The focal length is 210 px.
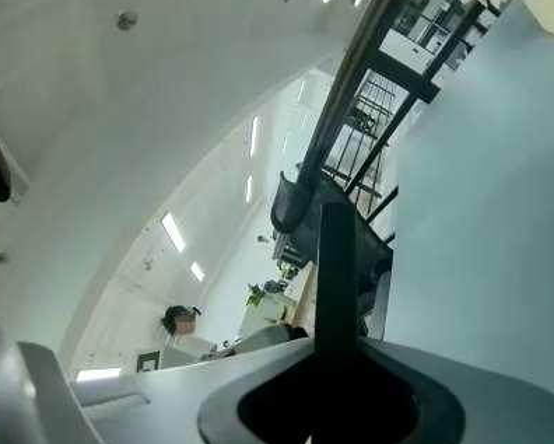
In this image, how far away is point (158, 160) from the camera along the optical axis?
1.948m

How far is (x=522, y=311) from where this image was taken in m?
0.070

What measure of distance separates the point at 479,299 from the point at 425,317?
6.7 centimetres

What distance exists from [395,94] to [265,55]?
2845 millimetres

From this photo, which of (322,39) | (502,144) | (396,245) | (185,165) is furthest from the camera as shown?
(322,39)

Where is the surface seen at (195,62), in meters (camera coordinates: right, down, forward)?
(-1.143, -1.976, 2.389)

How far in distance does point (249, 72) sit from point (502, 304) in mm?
3511

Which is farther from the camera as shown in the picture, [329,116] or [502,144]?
[329,116]

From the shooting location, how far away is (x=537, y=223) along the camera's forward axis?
0.077 metres

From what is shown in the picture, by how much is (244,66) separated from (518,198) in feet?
11.510

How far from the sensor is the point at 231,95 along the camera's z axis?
8.258 ft

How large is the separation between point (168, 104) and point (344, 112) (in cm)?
224.4

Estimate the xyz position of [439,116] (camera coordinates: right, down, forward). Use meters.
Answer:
(0.303, -0.218, 0.307)

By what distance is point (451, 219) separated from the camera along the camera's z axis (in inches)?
7.39

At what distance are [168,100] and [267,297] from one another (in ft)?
7.440

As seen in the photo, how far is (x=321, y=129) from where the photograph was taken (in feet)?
2.327

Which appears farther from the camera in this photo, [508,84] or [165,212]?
[165,212]

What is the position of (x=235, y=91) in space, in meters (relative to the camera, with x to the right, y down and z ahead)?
(-0.597, -1.644, 2.568)

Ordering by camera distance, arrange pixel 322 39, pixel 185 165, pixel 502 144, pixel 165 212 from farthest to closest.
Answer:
pixel 322 39 → pixel 165 212 → pixel 185 165 → pixel 502 144

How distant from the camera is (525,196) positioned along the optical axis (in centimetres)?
9.4

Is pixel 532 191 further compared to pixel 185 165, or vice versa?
pixel 185 165

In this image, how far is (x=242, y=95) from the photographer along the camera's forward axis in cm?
259.7

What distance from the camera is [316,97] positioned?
4.305m
